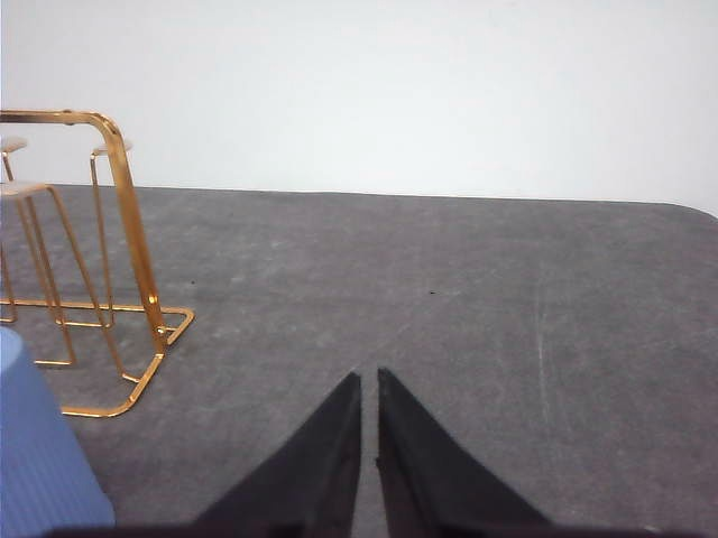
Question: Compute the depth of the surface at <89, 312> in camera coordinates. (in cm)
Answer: Depth: 43.1 centimetres.

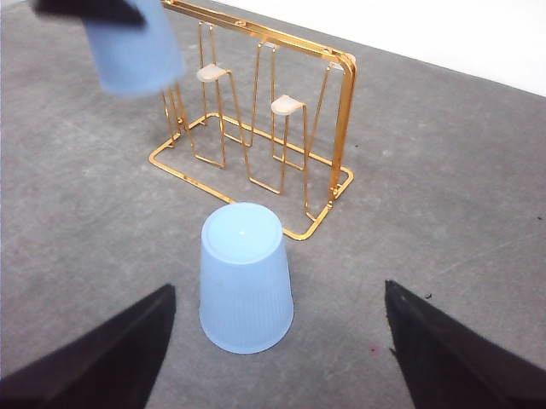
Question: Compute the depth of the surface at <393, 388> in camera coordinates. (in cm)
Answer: Depth: 30.4 centimetres.

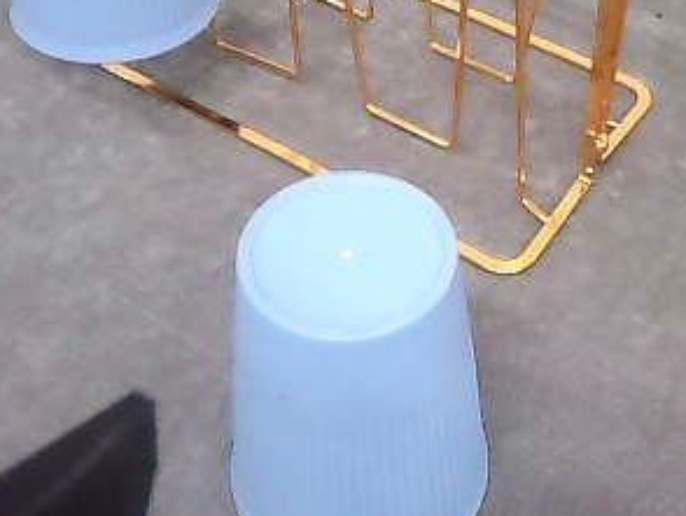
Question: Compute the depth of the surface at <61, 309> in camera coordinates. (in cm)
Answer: Depth: 39.9 centimetres.

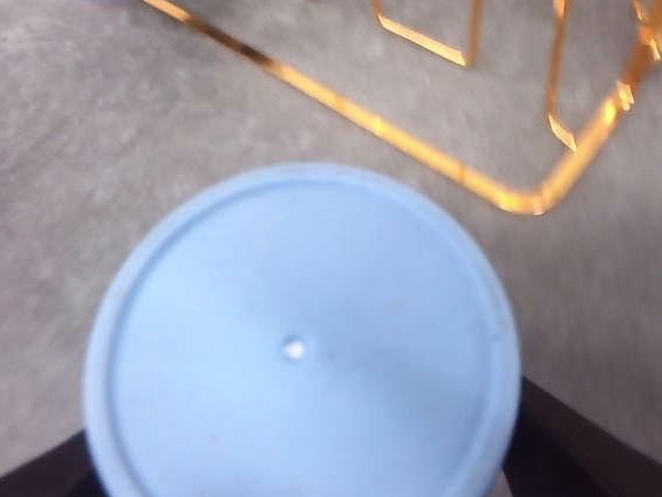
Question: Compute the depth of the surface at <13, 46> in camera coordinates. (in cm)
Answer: Depth: 27.5 centimetres.

